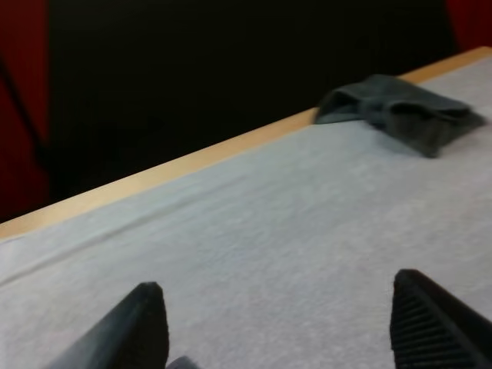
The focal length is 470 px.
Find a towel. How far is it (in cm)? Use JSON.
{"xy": [424, 119], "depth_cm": 63.5}
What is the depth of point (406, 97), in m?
0.66
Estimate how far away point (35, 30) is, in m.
0.99
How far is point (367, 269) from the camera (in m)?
0.48
